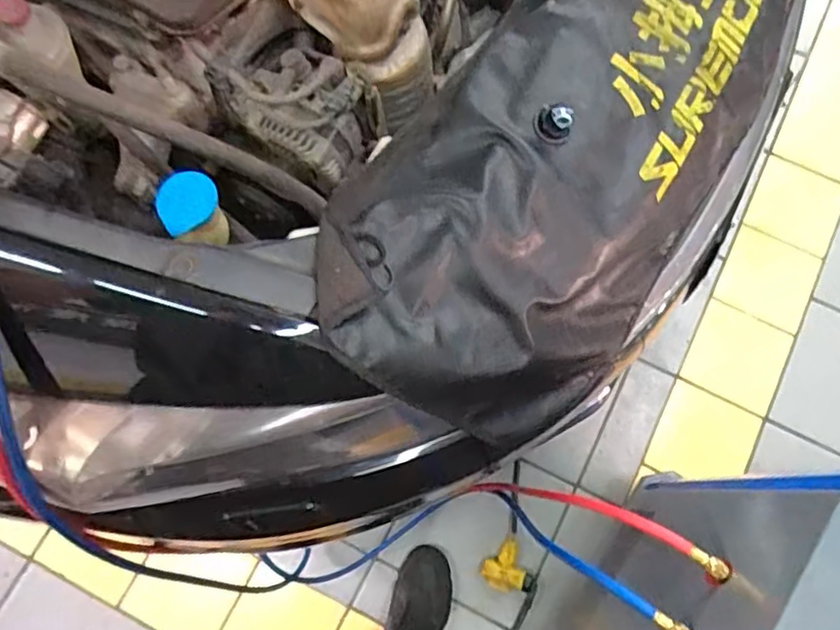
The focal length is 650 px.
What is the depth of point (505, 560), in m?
1.27
